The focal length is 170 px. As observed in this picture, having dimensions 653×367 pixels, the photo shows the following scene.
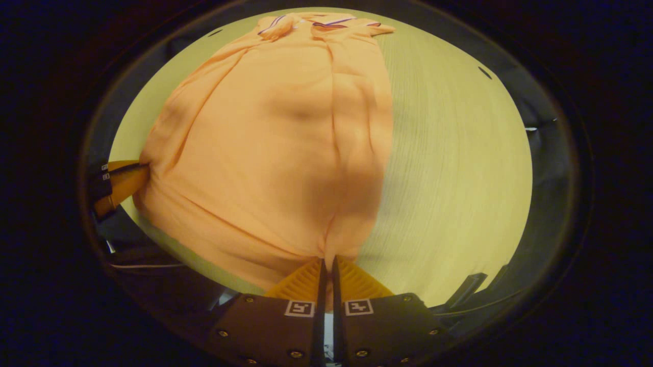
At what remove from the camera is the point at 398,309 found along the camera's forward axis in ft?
0.185

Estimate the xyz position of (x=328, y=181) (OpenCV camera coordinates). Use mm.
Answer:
(3, -11, 126)

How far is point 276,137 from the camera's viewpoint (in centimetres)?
12.3

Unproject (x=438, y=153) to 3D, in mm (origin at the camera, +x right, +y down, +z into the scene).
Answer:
(113, -45, 133)

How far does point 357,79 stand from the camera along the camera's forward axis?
12.2 centimetres

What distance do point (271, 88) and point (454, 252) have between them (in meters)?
0.274

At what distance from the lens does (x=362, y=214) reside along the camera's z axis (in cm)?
12.9

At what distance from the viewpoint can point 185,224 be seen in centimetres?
12.2

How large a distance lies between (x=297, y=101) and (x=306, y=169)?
0.070 m

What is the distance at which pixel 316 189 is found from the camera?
0.413 feet

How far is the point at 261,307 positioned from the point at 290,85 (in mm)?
188

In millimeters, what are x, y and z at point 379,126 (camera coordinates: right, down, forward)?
(48, -65, 127)

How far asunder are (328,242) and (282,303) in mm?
68

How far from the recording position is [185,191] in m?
0.122

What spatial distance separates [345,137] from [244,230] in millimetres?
118

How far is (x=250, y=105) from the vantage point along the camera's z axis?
0.120 metres

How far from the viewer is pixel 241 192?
0.409ft

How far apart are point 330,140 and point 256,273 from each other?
147mm
